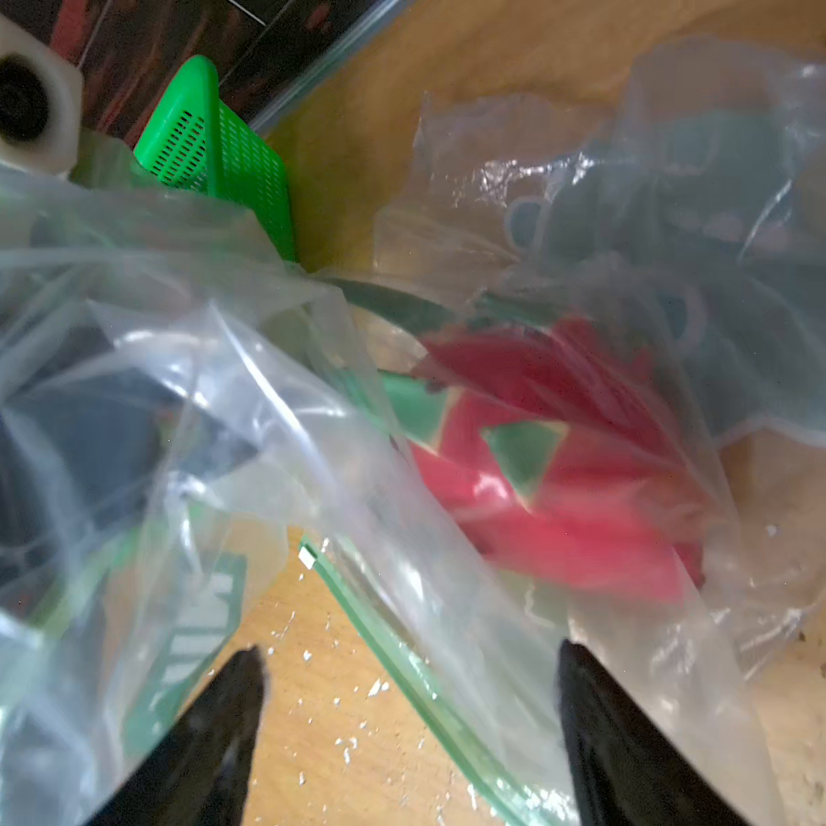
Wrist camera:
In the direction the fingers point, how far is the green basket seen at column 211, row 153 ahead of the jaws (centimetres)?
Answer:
31 centimetres
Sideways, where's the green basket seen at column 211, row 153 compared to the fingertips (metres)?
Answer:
left 0.14 metres
